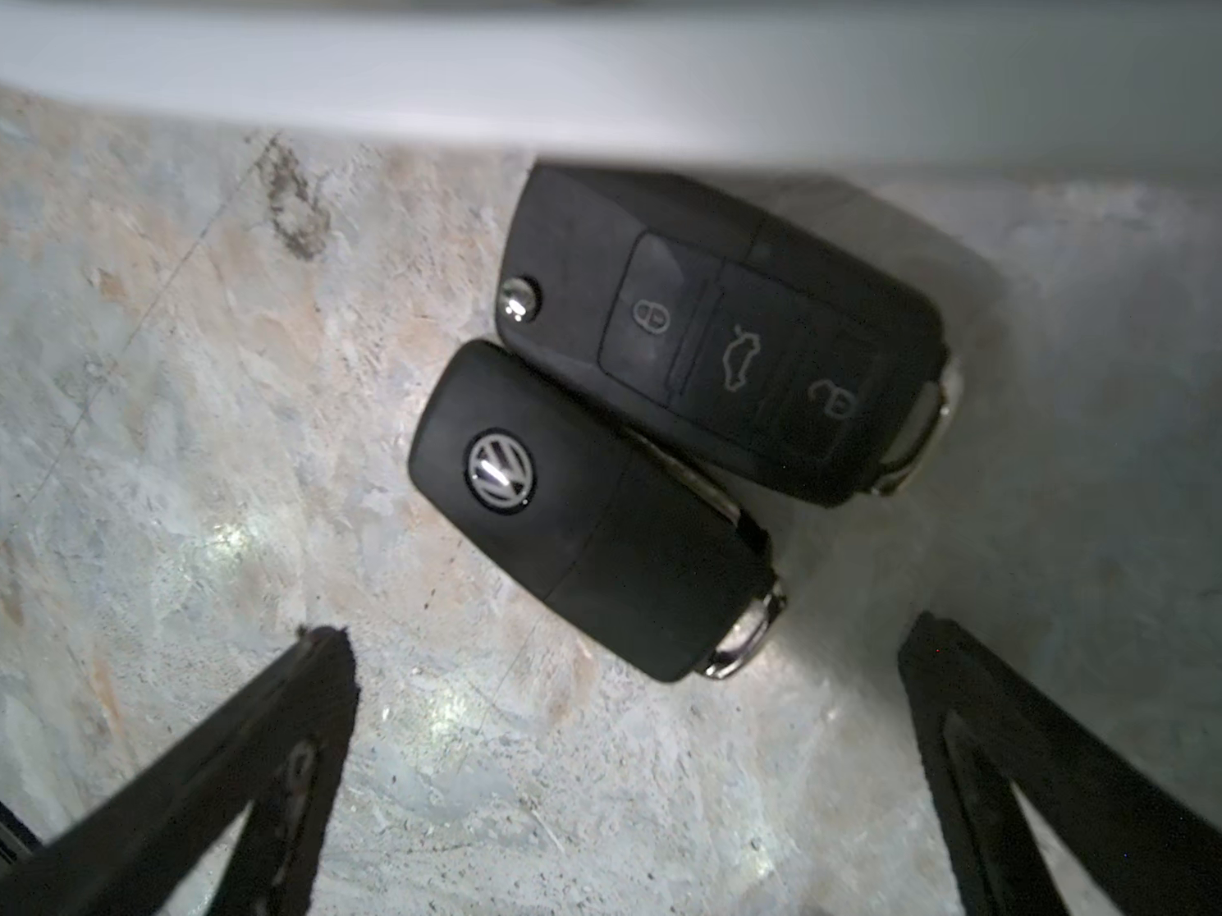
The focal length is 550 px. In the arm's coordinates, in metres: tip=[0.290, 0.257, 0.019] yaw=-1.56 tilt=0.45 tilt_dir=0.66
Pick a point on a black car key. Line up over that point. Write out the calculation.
Black car key: at (764, 353)
Spot straight below the gripper: (640, 679)
Error right in the picture ≈ 0.022 m
Error up in the picture ≈ 0.062 m
Picture right, in the arm's axes = (cos(yaw), sin(yaw)) = (cos(-1.56), sin(-1.56)) = (0.011, -1.000)
Picture up, in the arm's axes = (-sin(yaw), cos(yaw)) = (1.000, 0.011)
Move = error right * picture right + error up * picture up = 0.022 * (0.011, -1.000) + 0.062 * (1.000, 0.011) = (0.062, -0.021) m
Target = tip + move = (0.290, 0.257) + (0.062, -0.021) = (0.352, 0.236) m
Length of the move = sqrt(0.062^2 + (-0.021)^2) = 0.065 m
Already lined up (within 0.02 m)? 0.065 >= 0.02, so no
